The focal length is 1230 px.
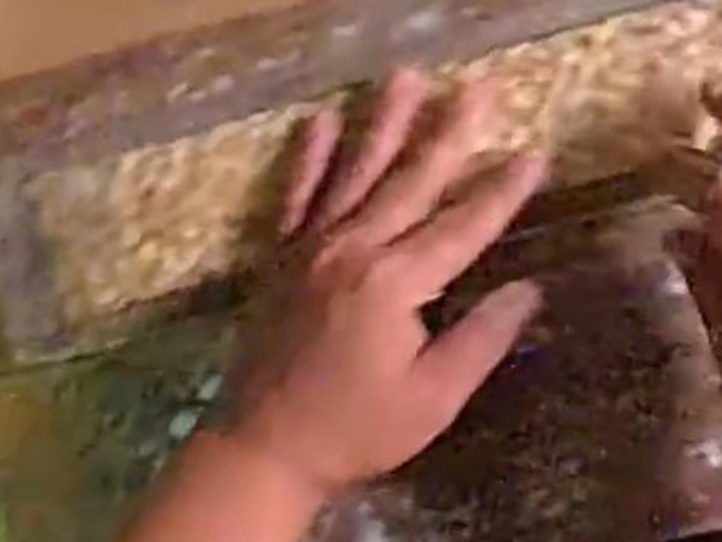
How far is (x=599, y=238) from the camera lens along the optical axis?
53.2cm

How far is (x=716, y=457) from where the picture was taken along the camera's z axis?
522 mm

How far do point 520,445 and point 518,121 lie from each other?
14.4 cm

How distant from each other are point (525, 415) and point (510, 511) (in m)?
0.04

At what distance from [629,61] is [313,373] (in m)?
0.18

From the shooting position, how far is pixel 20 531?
58.6cm

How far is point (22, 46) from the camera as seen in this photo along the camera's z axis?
59.0 cm

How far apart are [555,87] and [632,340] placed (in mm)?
118

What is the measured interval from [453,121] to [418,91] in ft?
0.06

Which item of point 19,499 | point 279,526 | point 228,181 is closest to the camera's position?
point 279,526

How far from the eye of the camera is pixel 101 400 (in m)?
0.56

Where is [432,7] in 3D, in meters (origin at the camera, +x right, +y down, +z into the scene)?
(0.033, -0.118, 0.557)

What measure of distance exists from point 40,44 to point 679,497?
0.36m

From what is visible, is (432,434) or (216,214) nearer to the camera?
(432,434)

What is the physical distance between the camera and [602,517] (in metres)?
0.54

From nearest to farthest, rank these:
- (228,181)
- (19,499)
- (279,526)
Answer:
(279,526), (228,181), (19,499)

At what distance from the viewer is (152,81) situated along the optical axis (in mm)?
564

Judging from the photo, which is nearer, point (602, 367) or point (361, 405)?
point (361, 405)

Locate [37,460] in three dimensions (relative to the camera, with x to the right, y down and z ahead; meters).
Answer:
(-0.144, 0.087, 0.577)

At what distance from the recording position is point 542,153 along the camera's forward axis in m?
0.49

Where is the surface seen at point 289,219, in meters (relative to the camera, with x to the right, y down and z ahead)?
(-0.027, -0.020, 0.506)

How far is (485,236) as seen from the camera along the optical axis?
0.48 meters

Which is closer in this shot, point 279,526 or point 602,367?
point 279,526
